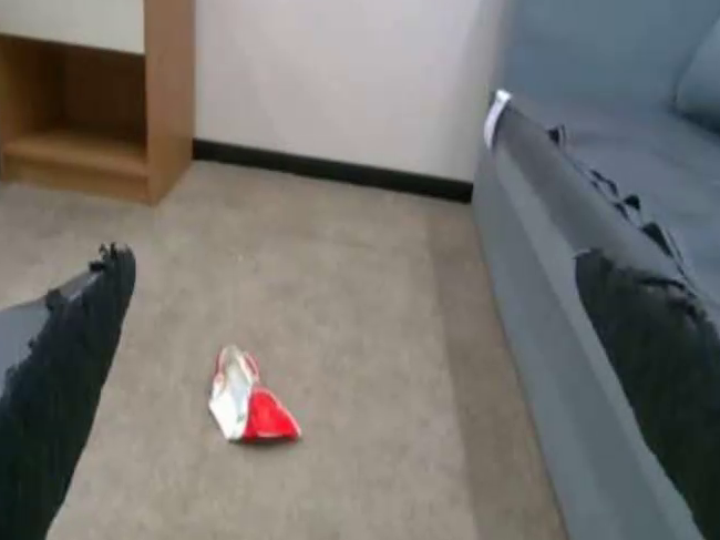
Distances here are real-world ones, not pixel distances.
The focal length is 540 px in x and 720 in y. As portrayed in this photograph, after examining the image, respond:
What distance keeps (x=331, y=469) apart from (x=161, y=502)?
223 mm

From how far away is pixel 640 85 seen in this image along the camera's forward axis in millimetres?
1292

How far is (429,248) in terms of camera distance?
4.326 ft

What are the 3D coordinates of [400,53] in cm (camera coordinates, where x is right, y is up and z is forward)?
(10.6, 43.9, 147.5)

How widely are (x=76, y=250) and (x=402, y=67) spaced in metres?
0.90

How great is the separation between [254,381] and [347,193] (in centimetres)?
81.7

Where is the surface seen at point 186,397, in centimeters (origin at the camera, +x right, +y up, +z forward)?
(-26.0, -14.3, 79.1)

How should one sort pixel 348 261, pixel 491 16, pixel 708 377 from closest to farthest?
pixel 708 377
pixel 348 261
pixel 491 16

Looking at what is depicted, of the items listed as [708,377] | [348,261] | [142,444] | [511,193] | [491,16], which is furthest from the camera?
[491,16]

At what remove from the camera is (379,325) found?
102.9 centimetres

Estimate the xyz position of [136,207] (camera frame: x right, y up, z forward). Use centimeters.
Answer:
(-53.9, 11.3, 126.2)

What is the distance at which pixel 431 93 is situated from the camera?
1.51 metres

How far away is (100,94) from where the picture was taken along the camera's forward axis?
148.5 centimetres

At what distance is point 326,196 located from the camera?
147.9cm

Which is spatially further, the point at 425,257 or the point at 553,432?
the point at 425,257

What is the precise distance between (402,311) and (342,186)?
1.811 feet

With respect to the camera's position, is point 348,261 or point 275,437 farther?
point 348,261

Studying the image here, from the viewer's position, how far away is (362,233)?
4.377 feet

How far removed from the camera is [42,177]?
127.3 centimetres

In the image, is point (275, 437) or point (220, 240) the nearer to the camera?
point (275, 437)

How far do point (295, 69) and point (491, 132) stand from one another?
60.3 cm

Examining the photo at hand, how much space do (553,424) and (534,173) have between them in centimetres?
31.9

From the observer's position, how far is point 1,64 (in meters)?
1.21
